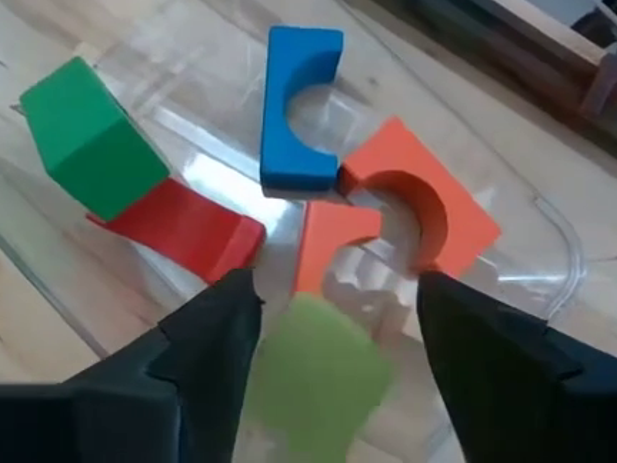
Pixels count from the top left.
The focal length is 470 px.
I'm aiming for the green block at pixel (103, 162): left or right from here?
left

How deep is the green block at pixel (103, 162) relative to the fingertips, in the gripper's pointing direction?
~5.4 centimeters

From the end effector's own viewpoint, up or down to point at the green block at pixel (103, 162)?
up

